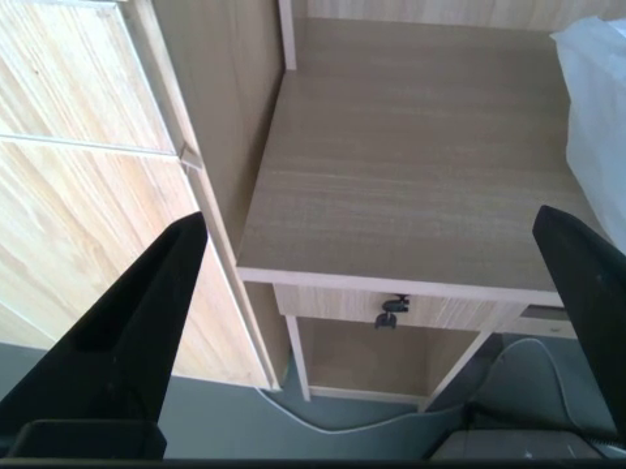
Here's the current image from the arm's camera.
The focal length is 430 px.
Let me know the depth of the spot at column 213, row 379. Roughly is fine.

104 cm

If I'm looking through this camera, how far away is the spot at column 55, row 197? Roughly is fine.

46 cm

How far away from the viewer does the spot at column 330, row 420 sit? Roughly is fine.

102 cm

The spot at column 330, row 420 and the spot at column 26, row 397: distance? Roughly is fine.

104 cm

